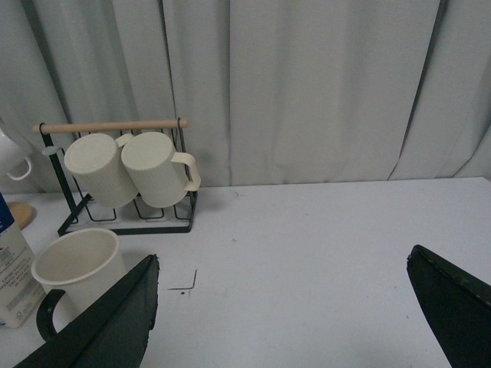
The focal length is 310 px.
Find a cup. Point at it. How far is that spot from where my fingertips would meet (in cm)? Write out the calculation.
Where the fingertips would meet: at (269, 256), depth ≈ 10.0 cm
Cup: at (154, 165), depth ≈ 42.4 cm
Ahead = object depth - fingertip depth = 42.4 - 10.0 = 32.4 cm
Right of the fingertips ≈ -13.5 cm
Down from the fingertips ≈ -5.4 cm
Total distance = √(ahead² + right² + down²) = √(32.4² + (-13.5)² + (-5.4)²) = 35.5 cm
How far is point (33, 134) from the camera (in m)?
0.561
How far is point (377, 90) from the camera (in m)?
0.521
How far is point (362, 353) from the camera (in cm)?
33.6
